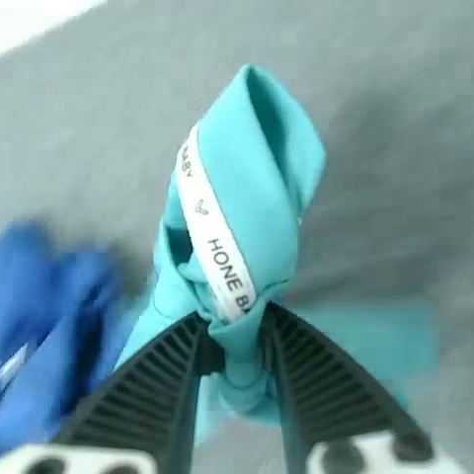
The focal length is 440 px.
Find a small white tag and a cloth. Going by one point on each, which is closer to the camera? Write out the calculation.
Small white tag: at (216, 249), depth ≈ 11.4 cm
Cloth: at (42, 328), depth ≈ 31.3 cm
Compare the depths: 11.4 < 31.3
Answer: small white tag
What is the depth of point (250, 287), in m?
0.117
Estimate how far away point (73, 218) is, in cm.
37.5
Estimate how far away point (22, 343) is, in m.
0.309
